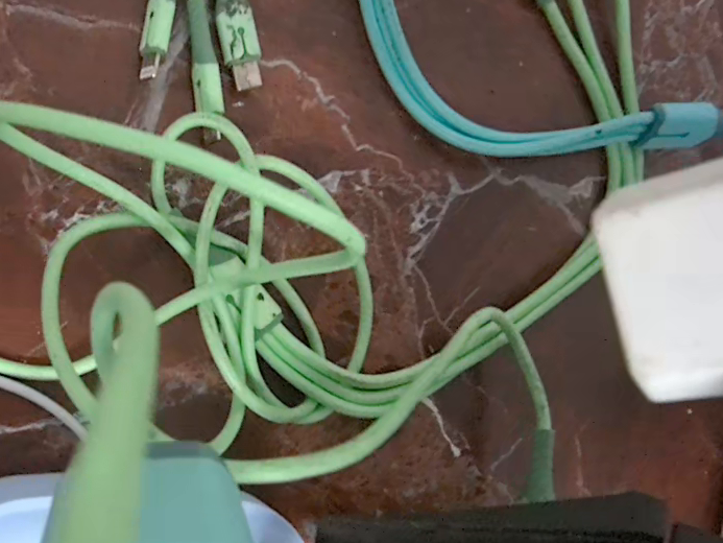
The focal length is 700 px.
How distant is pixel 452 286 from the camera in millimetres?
235

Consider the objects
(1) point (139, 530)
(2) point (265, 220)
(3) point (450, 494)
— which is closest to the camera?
(1) point (139, 530)

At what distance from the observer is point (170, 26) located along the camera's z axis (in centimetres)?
19.1

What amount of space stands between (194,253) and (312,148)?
0.050m

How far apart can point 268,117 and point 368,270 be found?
0.172 ft

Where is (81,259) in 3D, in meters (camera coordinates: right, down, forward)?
(-0.077, -0.003, 0.181)

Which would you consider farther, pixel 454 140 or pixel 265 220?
pixel 454 140

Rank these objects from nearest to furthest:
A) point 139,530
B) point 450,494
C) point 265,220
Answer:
point 139,530
point 265,220
point 450,494

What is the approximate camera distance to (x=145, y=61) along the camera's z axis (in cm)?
19.0

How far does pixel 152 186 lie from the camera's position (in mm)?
189

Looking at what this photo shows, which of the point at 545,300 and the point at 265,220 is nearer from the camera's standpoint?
the point at 265,220

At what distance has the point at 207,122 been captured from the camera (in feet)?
0.636

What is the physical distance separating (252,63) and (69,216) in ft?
0.222

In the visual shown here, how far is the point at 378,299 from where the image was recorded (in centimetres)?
22.3

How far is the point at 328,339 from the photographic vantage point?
21.4cm

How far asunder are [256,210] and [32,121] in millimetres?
66

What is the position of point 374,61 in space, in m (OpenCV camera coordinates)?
(0.001, -0.060, 0.228)

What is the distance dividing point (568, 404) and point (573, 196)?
0.063 meters

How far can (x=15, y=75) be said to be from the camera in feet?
0.577

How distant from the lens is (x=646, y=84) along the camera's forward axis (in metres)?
0.276

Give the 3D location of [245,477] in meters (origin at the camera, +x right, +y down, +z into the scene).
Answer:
(-0.032, 0.053, 0.189)

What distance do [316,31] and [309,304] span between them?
0.253 ft
